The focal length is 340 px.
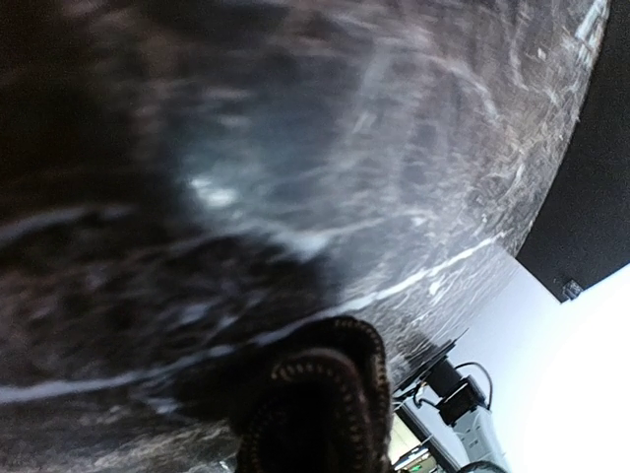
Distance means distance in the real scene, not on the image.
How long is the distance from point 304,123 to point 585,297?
0.856m

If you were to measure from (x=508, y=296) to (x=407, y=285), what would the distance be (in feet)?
2.499

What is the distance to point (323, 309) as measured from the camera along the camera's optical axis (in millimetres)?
73

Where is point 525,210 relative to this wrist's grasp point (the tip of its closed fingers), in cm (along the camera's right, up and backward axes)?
(12.2, 6.9, -7.3)

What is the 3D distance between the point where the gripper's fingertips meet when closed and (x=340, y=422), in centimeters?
4.0

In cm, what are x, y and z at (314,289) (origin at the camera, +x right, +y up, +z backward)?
(0.1, -1.0, -6.3)

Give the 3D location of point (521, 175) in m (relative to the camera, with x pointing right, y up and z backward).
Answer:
(0.081, 0.023, -0.108)

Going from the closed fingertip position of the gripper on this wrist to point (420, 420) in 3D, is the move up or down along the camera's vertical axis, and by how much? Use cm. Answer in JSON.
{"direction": "down", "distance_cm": 47.6}

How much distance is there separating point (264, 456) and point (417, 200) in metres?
0.063

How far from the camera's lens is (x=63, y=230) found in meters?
0.025

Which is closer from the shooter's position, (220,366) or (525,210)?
(220,366)

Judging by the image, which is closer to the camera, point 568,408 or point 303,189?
point 303,189

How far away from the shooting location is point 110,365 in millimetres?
41

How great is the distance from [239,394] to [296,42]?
0.263 ft

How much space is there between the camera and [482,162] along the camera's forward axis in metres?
0.074

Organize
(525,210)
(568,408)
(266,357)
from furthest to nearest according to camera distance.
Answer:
1. (568,408)
2. (525,210)
3. (266,357)

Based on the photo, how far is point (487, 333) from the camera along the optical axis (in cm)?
72.5

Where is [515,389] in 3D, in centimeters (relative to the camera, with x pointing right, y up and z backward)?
(51.4, -37.5, -66.6)

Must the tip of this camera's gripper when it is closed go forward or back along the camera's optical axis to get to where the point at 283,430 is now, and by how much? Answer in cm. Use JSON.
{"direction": "back", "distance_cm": 2.6}

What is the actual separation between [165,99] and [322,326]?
65 mm

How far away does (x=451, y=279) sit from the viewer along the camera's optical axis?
0.143 m

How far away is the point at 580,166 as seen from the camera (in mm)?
140

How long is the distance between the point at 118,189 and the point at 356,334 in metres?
0.061

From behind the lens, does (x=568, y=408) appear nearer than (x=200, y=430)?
No

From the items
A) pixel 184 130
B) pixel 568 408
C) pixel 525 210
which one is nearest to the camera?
pixel 184 130

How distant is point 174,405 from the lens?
63 mm

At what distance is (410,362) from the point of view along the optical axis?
31.2 cm
